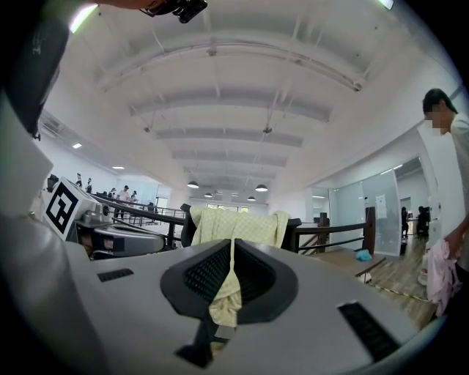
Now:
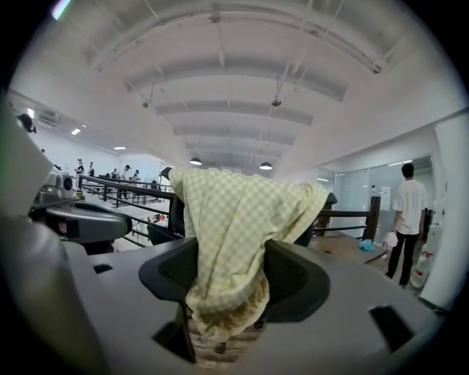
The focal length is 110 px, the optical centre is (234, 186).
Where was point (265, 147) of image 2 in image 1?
[260, 170]
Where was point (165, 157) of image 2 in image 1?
[163, 179]
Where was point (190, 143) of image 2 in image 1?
[188, 167]
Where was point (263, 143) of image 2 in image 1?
[257, 166]
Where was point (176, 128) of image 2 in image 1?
[175, 152]
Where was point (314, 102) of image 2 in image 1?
[302, 126]
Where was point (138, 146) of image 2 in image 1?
[137, 168]
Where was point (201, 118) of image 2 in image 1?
[198, 144]
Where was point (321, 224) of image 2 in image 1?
[320, 241]
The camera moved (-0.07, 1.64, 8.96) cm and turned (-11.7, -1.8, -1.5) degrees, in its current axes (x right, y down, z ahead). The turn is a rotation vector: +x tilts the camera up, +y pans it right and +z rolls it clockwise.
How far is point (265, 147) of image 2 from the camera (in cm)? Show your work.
In image 1: (260, 170)
Lens distortion: small
With the camera's turn undone = (260, 170) rotated by (11.7, 1.8, 1.5) degrees = (266, 147)
Disparity in x = 266 - 265 = 1 px, too small to triangulate
Depth ≈ 488.7 cm
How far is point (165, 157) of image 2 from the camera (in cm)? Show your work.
In image 1: (163, 179)
Lens distortion: too large to triangulate
Depth ≈ 479.0 cm
